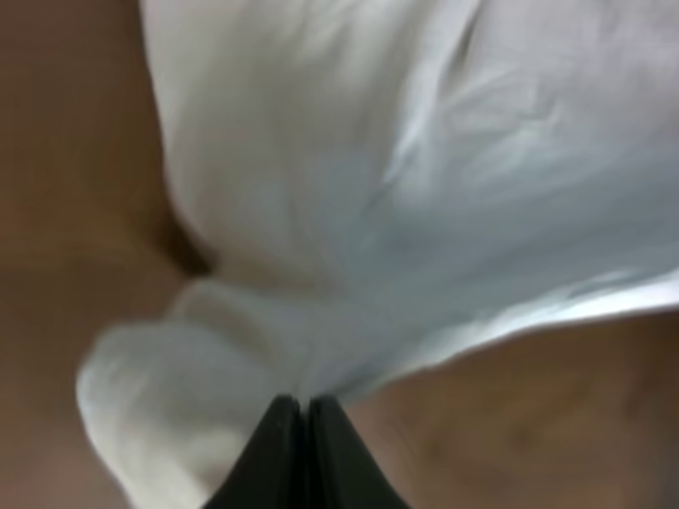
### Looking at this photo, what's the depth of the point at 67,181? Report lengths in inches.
16 in

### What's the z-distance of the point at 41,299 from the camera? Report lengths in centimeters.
40 cm

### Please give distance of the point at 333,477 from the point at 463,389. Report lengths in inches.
18 in

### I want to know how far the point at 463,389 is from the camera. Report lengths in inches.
19 in

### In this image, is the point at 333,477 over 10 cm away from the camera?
no

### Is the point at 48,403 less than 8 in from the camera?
no

